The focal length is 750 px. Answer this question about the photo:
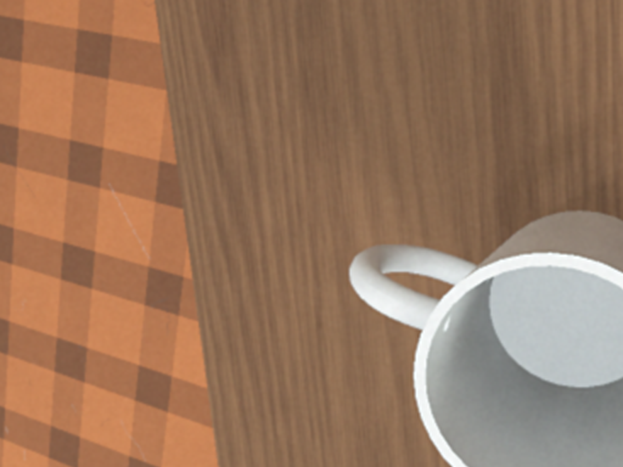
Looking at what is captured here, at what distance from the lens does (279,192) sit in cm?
32.8

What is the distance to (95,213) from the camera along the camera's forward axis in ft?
1.211

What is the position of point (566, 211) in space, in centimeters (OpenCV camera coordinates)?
(9.6, -0.8, 28.2)

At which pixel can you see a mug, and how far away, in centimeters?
(549,360), 28.7 centimeters

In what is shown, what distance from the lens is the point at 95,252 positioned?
1.222 feet

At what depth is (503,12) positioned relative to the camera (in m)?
0.282

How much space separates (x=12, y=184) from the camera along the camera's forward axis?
38.7 centimetres

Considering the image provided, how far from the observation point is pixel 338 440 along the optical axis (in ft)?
1.091

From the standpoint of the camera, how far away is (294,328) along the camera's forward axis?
0.334 m

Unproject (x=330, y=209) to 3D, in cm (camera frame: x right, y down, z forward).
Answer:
(0.8, -1.0, 32.0)

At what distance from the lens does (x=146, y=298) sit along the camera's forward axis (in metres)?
0.364
